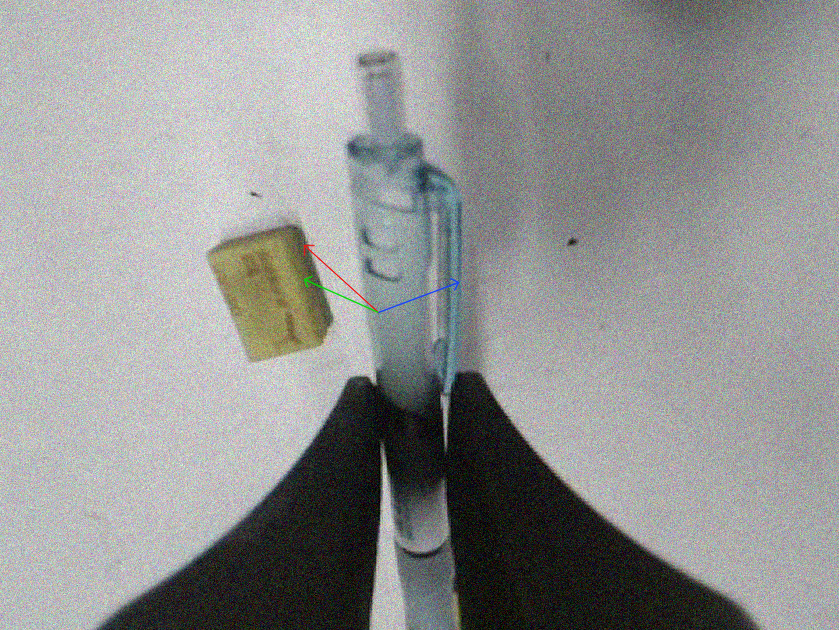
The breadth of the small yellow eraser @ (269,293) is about 2.6 cm.
